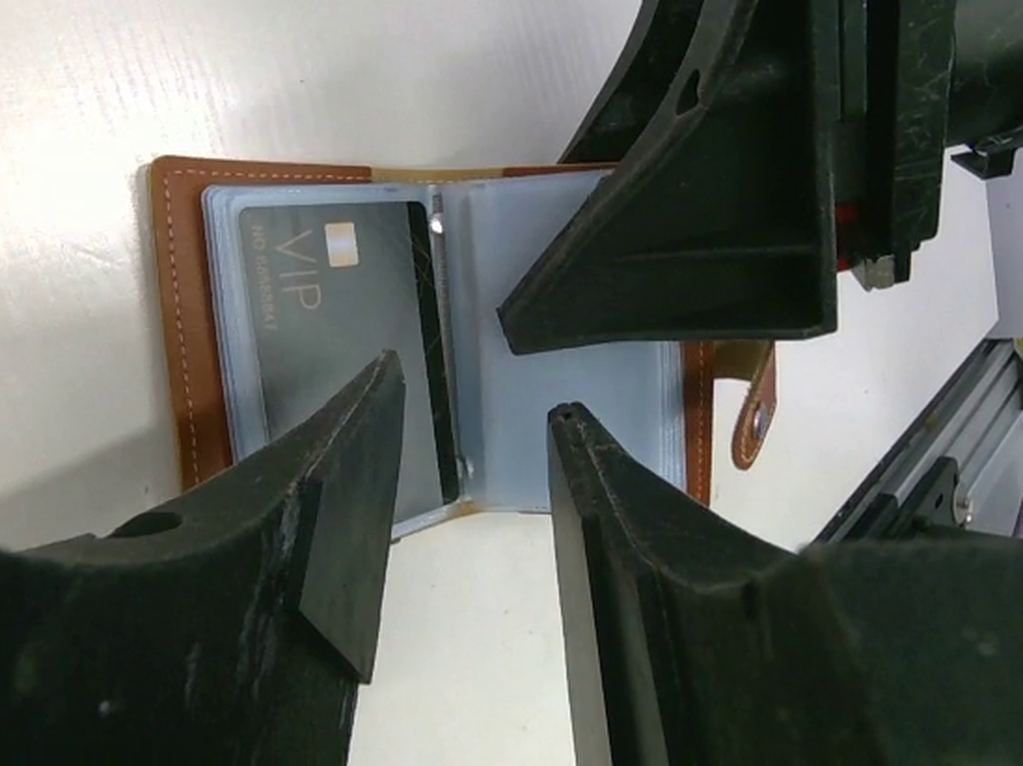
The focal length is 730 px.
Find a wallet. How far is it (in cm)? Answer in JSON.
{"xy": [302, 271], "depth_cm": 18.0}
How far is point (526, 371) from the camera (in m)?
0.20
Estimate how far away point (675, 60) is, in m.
0.19
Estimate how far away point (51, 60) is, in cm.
15.1
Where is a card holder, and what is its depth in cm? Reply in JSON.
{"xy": [489, 215], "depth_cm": 19.8}
